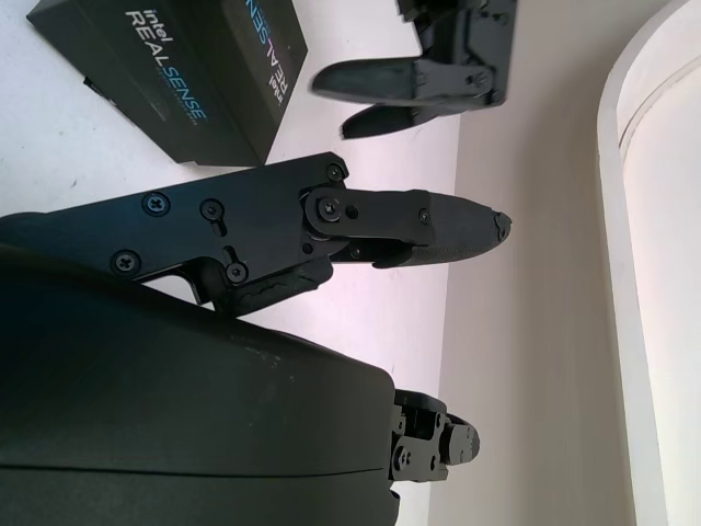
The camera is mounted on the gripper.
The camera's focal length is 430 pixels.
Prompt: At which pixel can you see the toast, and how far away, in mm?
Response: I can't see the toast here.

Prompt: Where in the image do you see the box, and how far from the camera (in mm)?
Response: (187, 76), 185 mm

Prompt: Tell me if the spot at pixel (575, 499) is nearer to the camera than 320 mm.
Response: nope

